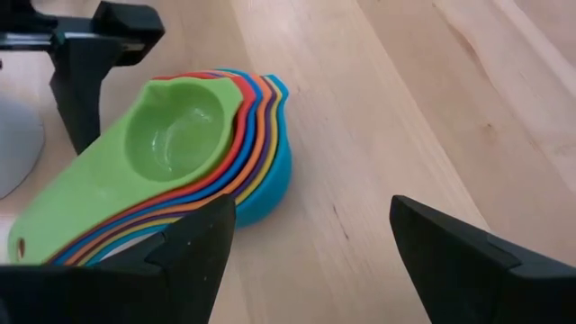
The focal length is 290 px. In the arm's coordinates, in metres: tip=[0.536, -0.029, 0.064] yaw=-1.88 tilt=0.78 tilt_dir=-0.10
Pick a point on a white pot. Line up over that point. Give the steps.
White pot: at (21, 121)
Spot straight below the gripper: (329, 237)
Gap right in the picture ~ -0.228 m
Gap up in the picture ~ 0.088 m
Picture right, in the arm's axes = (cos(yaw), sin(yaw)) = (cos(-1.88), sin(-1.88)) = (-0.304, -0.953)
Picture up, in the arm's axes = (-sin(yaw), cos(yaw)) = (0.953, -0.304)
Move = gap right * picture right + gap up * picture up = -0.228 * (-0.304, -0.953) + 0.088 * (0.953, -0.304) = (0.153, 0.191) m
Goal = tip + move = (0.536, -0.029) + (0.153, 0.191) = (0.689, 0.162) m
Distance to move = sqrt(0.153**2 + 0.191**2) = 0.245 m
Lined up before moving (within 0.02 m)? 0.245 >= 0.02, so no
